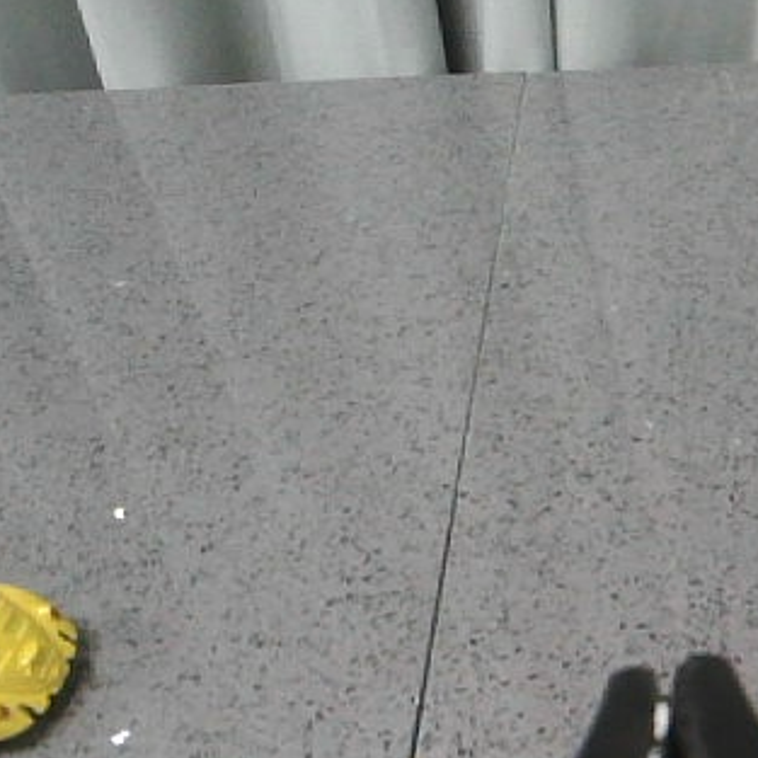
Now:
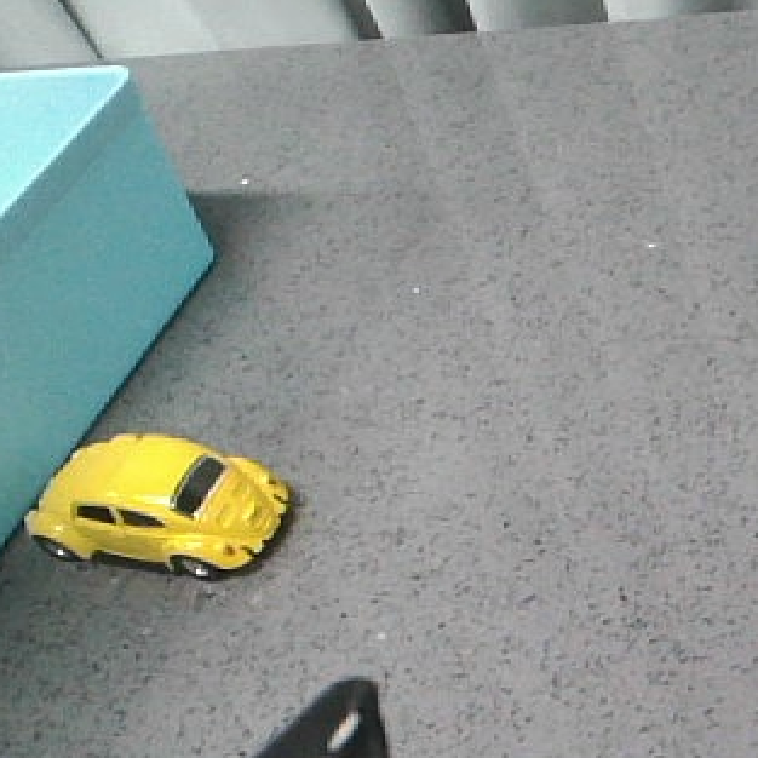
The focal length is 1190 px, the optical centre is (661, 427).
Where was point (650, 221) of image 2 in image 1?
[120, 262]
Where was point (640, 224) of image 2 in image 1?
[109, 265]
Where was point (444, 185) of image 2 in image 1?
out of view
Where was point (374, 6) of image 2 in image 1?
out of view
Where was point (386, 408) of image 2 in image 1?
out of view
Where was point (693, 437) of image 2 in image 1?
[141, 460]
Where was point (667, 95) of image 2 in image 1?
[156, 152]
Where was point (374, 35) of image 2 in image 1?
out of view
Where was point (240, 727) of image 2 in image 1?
out of view
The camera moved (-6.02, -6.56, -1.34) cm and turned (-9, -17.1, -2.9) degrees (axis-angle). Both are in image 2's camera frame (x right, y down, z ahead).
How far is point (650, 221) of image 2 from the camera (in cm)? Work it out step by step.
Match in image 1: (120, 262)
Lens distortion: small
With the camera's turn undone = (120, 262) rotated by (9, 17.1, 2.9) degrees = (510, 69)
Disparity in y = 69 − 221 = -152 px
Pixels from centre = 69 − 427 = -358 px
Depth = (focal length × move down − pixels from centre × move ahead) ÷ disparity = (1190 × (-6.56) − (-358) × (-1.34)) ÷ (-152) = (-7806.4 − 479.72) ÷ (-152) = -8286.12 ÷ (-152) = 54.5 cm
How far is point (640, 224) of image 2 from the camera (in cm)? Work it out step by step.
Match in image 1: (109, 265)
Lens distortion: small
With the camera's turn undone = (109, 265) rotated by (9, 17.1, 2.9) degrees = (500, 72)
Disparity in y = 72 − 224 = -152 px
Pixels from centre = 72 − 427 = -355 px
Depth = (focal length × move down − pixels from centre × move ahead) ÷ disparity = (1190 × (-6.56) − (-355) × (-1.34)) ÷ (-152) = (-7806.4 − 475.7) ÷ (-152) = -8282.1 ÷ (-152) = 54.5 cm
